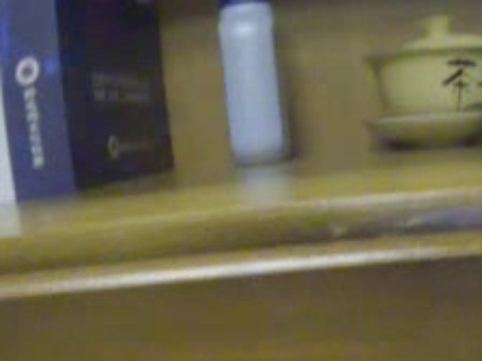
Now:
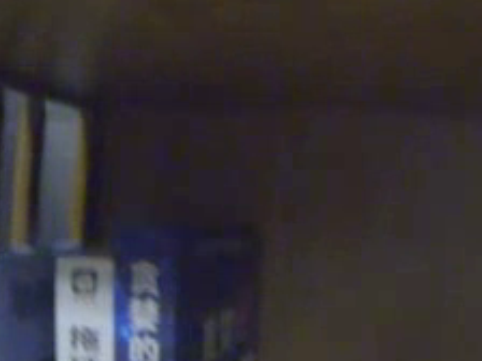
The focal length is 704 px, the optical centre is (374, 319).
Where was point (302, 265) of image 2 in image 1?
out of view
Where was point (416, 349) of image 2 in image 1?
out of view
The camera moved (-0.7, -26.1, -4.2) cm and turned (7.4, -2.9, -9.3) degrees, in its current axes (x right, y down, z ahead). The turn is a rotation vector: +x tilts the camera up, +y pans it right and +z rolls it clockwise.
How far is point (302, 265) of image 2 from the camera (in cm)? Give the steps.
Match in image 1: out of view, so can't triangulate
Estimated depth ≈ 49.0 cm
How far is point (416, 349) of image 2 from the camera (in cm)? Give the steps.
Match in image 1: out of view, so can't triangulate
Estimated depth ≈ 49.3 cm
